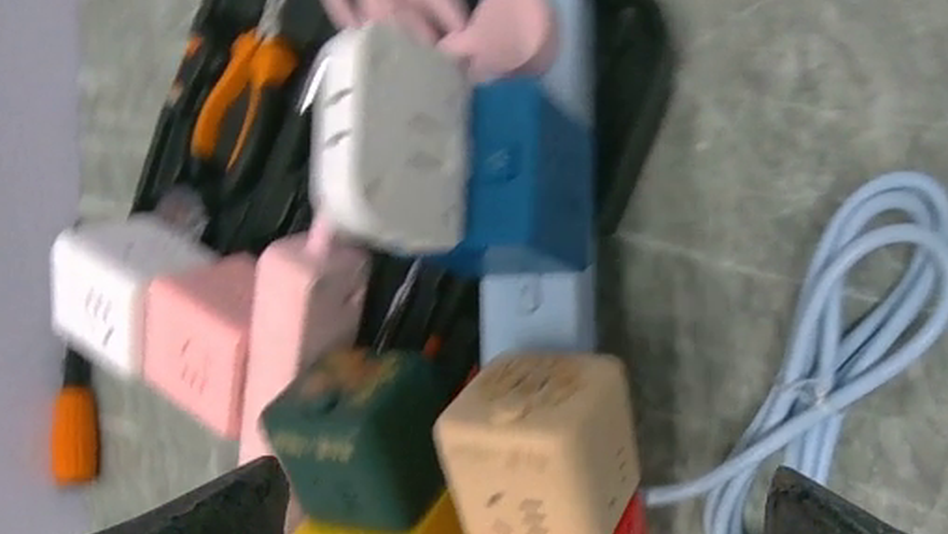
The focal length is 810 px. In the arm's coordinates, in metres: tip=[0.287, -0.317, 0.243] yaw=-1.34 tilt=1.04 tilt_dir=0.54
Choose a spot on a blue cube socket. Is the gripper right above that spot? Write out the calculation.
Blue cube socket: at (529, 185)
Where the gripper would land: (787, 466)
Gap right in the image ~ -0.061 m
Gap up in the image ~ 0.096 m
Image right, in the arm's axes = (cos(yaw), sin(yaw)) = (cos(-1.34), sin(-1.34)) = (0.229, -0.973)
Image up, in the arm's axes = (-sin(yaw), cos(yaw)) = (0.973, 0.229)
Move = gap right * image right + gap up * image up = -0.061 * (0.229, -0.973) + 0.096 * (0.973, 0.229) = (0.079, 0.081) m
New position = tip + move = (0.287, -0.317) + (0.079, 0.081) = (0.366, -0.236) m
Distance to move = sqrt(0.079**2 + 0.081**2) = 0.113 m
Lined up (within 0.02 m)? 0.113 >= 0.02, so no
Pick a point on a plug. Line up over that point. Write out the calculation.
Plug: at (534, 437)
Where the gripper would land: (787, 466)
Gap right in the image ~ -0.058 m
Gap up in the image ~ 0.011 m
Image right, in the arm's axes = (cos(yaw), sin(yaw)) = (cos(-1.34), sin(-1.34)) = (0.229, -0.973)
Image up, in the arm's axes = (-sin(yaw), cos(yaw)) = (0.973, 0.229)
Move = gap right * image right + gap up * image up = -0.058 * (0.229, -0.973) + 0.011 * (0.973, 0.229) = (-0.003, 0.059) m
New position = tip + move = (0.287, -0.317) + (-0.003, 0.059) = (0.284, -0.258) m
Distance to move = sqrt((-0.003)**2 + 0.059**2) = 0.059 m
Already lined up (within 0.02 m)? 0.059 >= 0.02, so no
